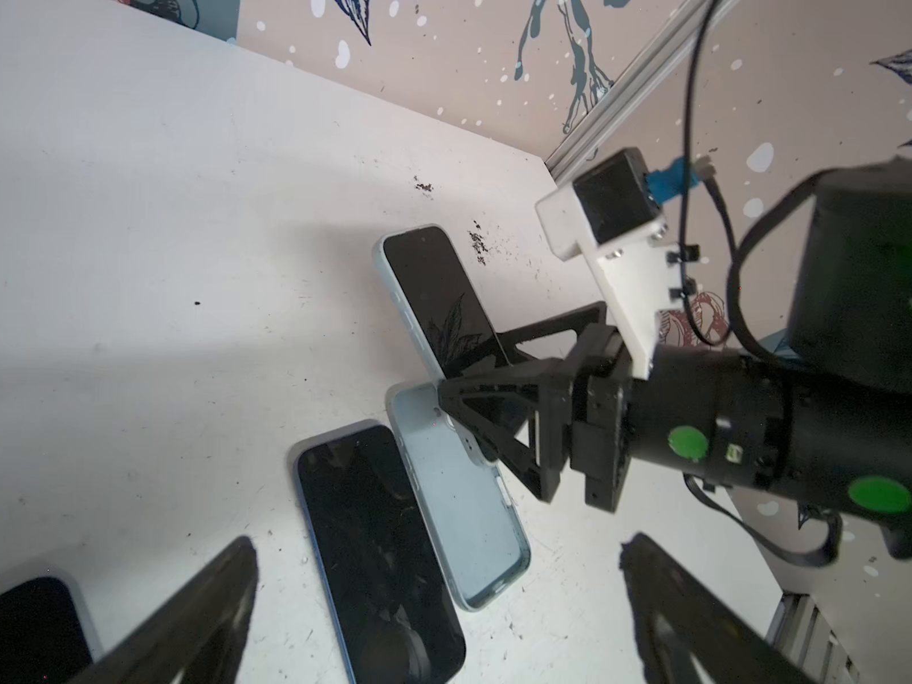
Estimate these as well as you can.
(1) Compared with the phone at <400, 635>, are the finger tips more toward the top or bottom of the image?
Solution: Top
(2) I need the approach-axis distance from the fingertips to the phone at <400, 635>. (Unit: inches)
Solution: Around 2.5 inches
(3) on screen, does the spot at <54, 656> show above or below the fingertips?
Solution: Below
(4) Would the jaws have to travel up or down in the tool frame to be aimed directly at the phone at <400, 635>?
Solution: Down
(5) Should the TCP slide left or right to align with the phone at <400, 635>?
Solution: Left
